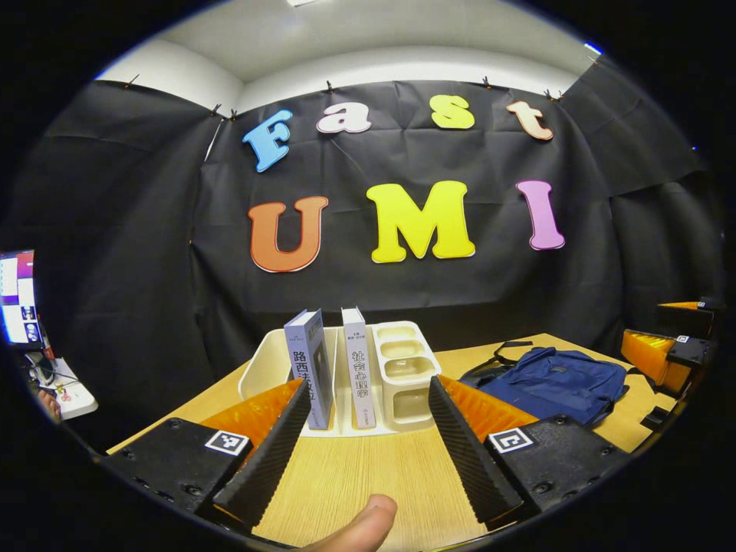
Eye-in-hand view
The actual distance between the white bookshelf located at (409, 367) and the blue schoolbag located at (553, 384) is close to 0.294 m.
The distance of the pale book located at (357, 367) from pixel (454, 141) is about 0.883 m.
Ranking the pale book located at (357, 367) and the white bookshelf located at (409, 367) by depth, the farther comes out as the white bookshelf.
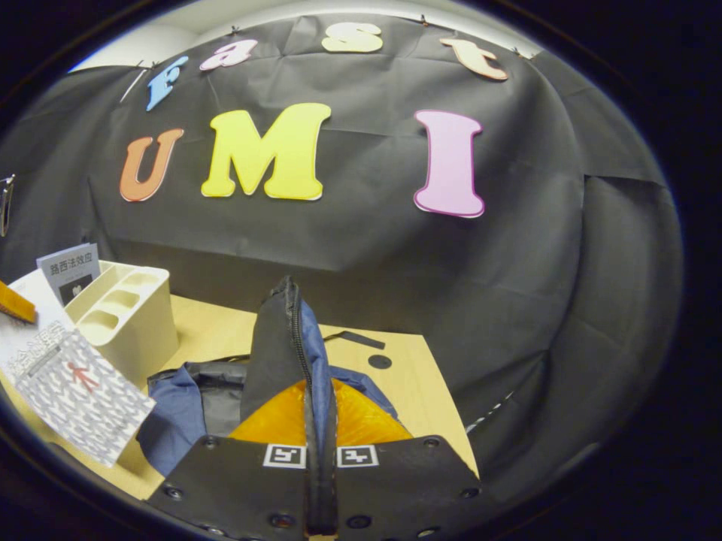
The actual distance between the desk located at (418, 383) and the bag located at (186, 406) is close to 0.452 m.
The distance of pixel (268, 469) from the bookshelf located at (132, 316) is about 0.372 m.
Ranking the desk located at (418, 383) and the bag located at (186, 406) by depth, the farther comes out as the desk.
